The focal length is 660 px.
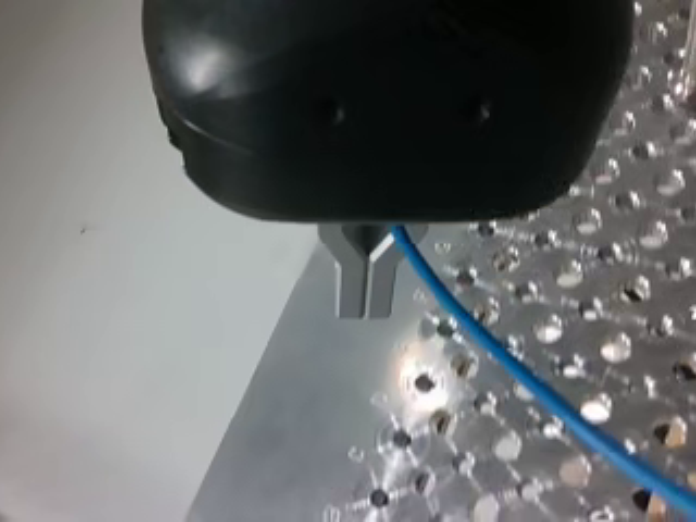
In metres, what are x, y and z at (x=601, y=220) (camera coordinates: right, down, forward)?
(0.084, -0.013, 0.226)

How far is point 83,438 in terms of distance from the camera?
109.9 centimetres

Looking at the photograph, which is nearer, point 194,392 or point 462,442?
point 462,442

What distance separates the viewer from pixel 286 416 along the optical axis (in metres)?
0.23

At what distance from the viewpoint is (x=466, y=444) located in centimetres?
20.8

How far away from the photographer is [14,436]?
3.747 feet

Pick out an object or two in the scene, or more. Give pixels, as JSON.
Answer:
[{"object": "cable", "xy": [542, 401]}]

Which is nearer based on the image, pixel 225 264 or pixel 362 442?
pixel 362 442

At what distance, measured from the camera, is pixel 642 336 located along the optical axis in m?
0.21

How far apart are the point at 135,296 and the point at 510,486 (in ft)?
3.56

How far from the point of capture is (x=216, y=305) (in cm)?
112.9

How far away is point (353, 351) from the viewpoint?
9.21 inches

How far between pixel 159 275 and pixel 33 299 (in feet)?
0.95

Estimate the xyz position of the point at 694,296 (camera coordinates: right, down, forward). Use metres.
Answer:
(0.105, 0.011, 0.206)

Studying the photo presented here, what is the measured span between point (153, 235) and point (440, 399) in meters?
1.10

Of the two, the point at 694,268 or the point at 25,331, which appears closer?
the point at 694,268

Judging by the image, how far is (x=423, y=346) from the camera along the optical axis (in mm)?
226

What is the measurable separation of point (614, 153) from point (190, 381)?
948 mm
